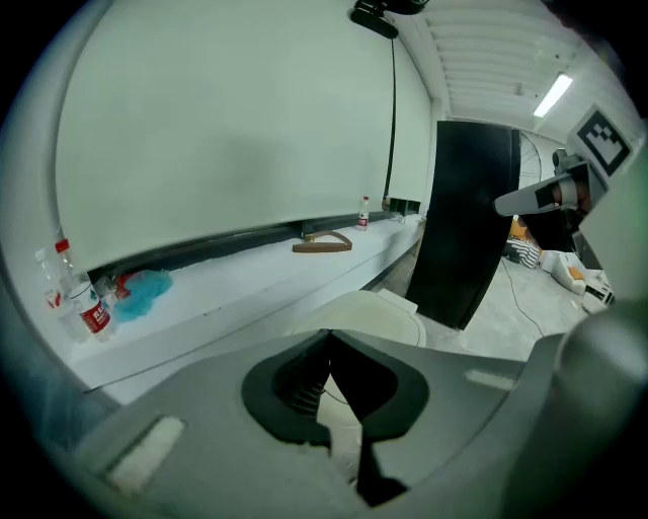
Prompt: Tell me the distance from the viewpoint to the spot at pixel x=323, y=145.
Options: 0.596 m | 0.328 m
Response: 0.596 m

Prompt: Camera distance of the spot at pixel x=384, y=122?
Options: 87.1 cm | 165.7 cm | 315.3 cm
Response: 87.1 cm

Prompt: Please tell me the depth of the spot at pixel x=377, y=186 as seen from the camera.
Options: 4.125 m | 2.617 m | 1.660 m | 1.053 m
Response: 1.053 m

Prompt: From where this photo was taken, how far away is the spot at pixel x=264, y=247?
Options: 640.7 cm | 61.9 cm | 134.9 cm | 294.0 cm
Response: 61.9 cm

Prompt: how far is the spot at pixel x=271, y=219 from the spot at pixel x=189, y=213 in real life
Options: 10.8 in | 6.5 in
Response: 10.8 in

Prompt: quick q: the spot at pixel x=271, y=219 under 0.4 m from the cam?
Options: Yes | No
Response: No

